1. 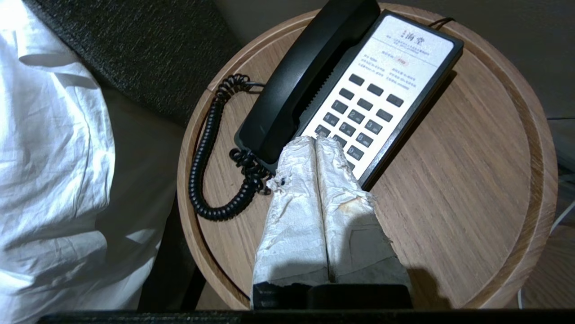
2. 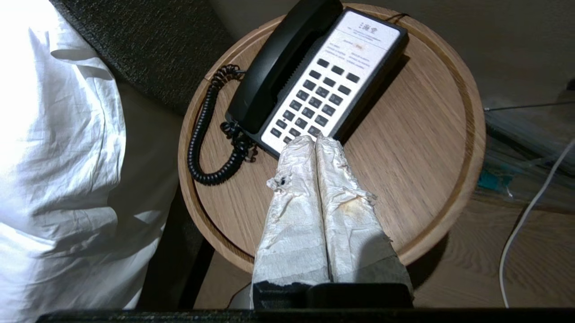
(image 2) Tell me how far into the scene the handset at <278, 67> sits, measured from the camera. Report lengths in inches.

13.8 inches.

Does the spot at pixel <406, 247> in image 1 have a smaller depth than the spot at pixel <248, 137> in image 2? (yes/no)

Yes.

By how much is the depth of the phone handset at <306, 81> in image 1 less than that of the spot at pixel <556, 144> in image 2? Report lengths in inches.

12.8 inches.

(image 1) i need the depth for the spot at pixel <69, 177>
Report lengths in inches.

17.1 inches.

